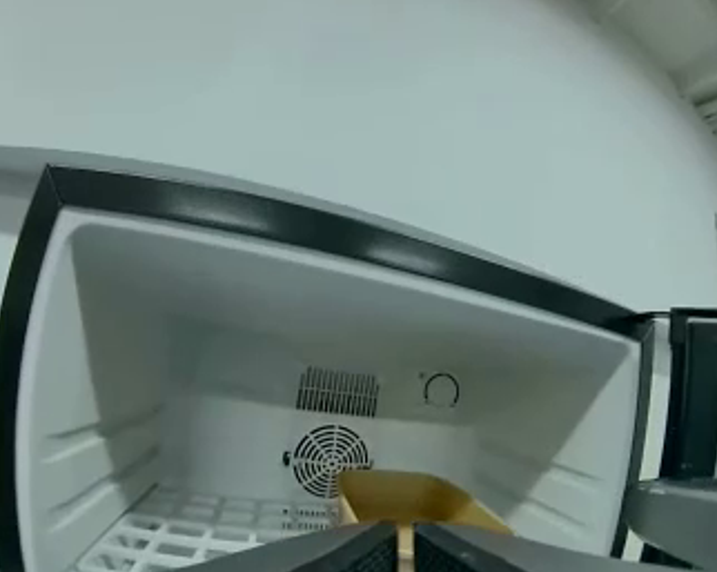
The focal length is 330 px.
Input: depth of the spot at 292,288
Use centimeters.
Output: Its depth is about 18.7 centimeters.
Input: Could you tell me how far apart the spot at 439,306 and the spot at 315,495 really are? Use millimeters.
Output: I'd say 262 millimeters.
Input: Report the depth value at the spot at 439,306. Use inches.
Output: Around 7.2 inches.
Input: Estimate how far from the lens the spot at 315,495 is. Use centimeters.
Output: The depth is 31.2 centimeters.
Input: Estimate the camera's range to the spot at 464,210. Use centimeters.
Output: The camera is 75.2 centimeters from the spot at 464,210.
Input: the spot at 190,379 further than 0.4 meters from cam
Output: nope
